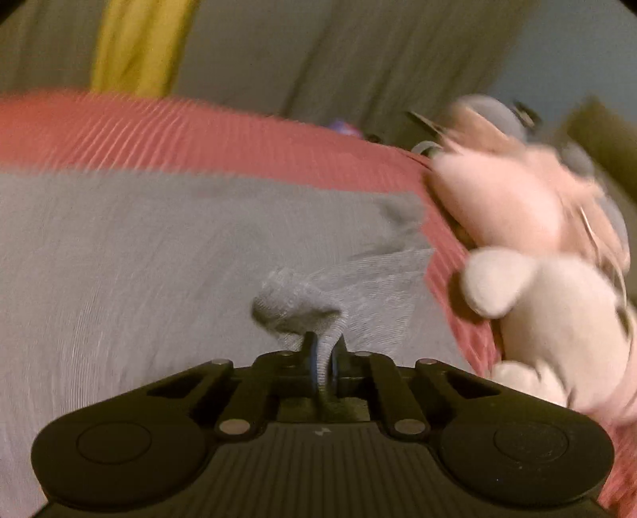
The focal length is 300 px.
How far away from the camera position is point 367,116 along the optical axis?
105.9cm

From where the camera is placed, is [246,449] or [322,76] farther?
[322,76]

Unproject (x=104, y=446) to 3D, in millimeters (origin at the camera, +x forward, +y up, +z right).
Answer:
(41, -35, -45)

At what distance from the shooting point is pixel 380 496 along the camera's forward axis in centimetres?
3.8

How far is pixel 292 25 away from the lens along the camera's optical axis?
0.728 meters

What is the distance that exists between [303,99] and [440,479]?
1.153m

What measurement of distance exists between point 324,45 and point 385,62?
24.7 cm

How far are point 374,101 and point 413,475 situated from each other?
122.3cm

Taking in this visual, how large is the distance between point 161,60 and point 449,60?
1.083 metres

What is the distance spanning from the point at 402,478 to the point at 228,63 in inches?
42.81

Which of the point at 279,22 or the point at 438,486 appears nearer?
the point at 438,486

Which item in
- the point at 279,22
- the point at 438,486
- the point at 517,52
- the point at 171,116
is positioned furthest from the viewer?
the point at 517,52

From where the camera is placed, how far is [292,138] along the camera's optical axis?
265 millimetres

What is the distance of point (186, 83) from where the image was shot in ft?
2.539

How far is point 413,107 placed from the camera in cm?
106.1

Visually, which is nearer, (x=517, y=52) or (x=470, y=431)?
(x=470, y=431)

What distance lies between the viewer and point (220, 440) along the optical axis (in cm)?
5.3

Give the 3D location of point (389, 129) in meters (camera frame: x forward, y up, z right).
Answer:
(1.121, 0.604, 0.265)

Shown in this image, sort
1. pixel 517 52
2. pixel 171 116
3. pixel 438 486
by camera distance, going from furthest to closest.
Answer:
pixel 517 52 > pixel 171 116 > pixel 438 486

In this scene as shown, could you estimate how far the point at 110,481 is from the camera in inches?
1.28

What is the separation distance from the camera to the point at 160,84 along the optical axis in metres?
0.743

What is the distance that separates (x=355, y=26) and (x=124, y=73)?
2.673ft

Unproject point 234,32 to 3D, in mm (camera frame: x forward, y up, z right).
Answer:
(690, 775, -294)
